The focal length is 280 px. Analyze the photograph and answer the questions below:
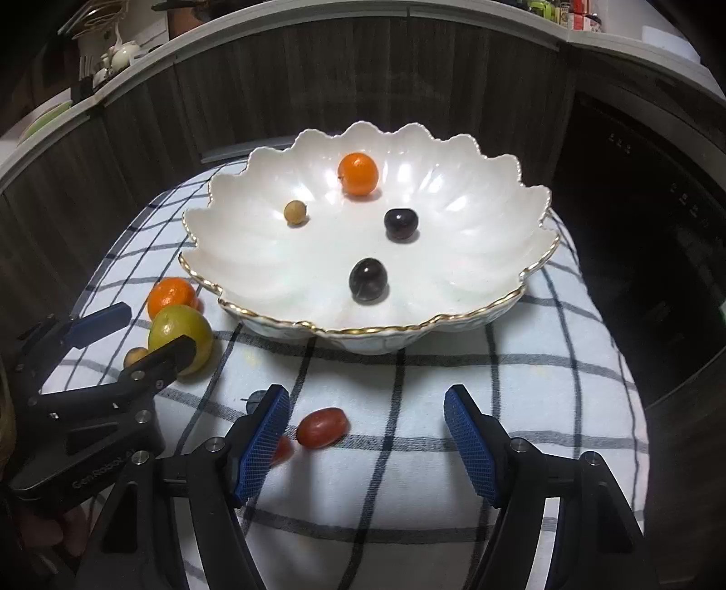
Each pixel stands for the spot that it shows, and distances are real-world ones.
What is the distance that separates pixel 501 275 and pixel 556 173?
639 mm

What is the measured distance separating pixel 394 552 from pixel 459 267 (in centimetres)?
19.6

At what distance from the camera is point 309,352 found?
178mm

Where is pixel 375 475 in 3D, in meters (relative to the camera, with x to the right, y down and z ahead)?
(0.005, 0.085, 0.129)

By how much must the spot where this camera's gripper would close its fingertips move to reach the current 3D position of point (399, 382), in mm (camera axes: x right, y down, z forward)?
(19, 5, 33)

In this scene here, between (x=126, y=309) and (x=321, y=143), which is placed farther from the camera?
(x=321, y=143)

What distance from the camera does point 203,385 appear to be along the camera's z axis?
0.535 ft

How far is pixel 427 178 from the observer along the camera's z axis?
0.27m

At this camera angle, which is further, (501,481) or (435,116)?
(435,116)

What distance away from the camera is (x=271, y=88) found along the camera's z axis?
0.48 m

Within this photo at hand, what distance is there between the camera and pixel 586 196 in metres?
0.44

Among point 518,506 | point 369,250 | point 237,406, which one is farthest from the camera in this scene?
point 369,250

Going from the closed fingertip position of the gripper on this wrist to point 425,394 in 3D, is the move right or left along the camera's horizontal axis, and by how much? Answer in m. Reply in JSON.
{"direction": "right", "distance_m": 0.033}

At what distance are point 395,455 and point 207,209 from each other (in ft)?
0.75

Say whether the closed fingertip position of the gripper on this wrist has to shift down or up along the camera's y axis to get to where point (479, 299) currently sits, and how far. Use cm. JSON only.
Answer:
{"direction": "up", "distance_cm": 4.4}

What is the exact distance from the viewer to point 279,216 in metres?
0.26

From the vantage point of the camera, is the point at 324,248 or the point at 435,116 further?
the point at 435,116

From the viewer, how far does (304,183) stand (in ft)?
0.91

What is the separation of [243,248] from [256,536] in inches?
8.33

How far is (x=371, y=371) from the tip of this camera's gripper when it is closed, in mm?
39

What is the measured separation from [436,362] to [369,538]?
11.1 centimetres

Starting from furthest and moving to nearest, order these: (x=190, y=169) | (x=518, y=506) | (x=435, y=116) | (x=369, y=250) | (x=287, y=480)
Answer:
(x=190, y=169) → (x=435, y=116) → (x=369, y=250) → (x=287, y=480) → (x=518, y=506)

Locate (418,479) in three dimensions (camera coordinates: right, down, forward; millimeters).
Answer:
(27, 87, 126)

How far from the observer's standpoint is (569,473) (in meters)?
0.06

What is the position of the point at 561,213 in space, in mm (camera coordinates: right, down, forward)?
(497, -251, 553)

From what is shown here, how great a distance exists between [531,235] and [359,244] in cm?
13.8

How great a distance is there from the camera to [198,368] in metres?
0.16
